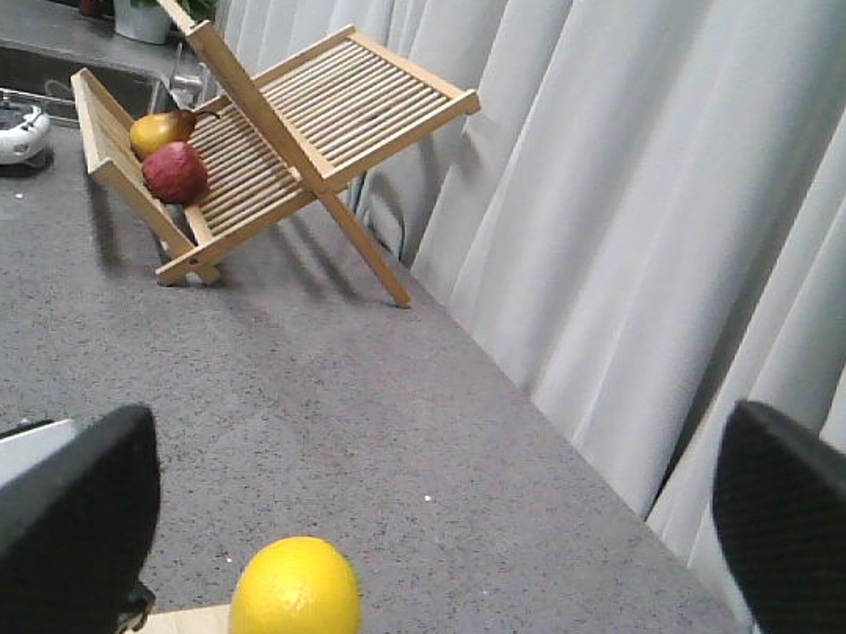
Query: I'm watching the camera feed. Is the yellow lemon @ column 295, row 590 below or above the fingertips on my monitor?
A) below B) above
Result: A)
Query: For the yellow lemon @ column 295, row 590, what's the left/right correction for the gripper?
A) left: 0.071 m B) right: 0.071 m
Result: A)
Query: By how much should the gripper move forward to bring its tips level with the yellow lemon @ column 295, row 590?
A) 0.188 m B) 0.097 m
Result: A)
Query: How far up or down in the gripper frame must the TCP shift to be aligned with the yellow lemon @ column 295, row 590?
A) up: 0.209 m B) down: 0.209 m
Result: B)
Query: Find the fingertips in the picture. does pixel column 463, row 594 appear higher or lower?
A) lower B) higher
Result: A)
